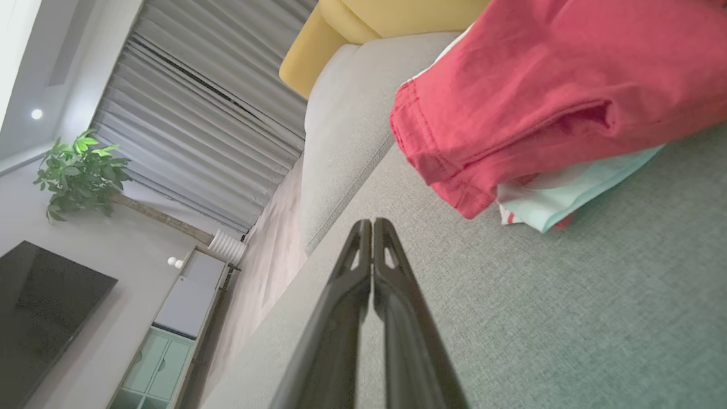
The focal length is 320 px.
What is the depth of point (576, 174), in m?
0.148
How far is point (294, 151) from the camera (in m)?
3.737
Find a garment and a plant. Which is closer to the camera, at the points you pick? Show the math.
Garment: pixel (601, 65), depth ≈ 13.9 cm
Plant: pixel (82, 174), depth ≈ 268.2 cm
Depths: 13.9 < 268.2
Closer to the camera: garment
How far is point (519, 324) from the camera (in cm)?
15.2
